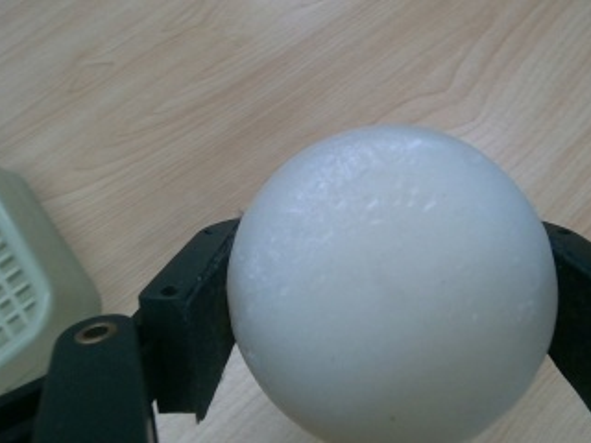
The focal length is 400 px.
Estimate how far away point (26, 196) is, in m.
0.218
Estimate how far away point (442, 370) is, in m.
0.068
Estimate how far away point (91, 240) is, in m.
0.216
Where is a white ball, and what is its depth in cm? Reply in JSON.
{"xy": [394, 290], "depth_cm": 6.8}
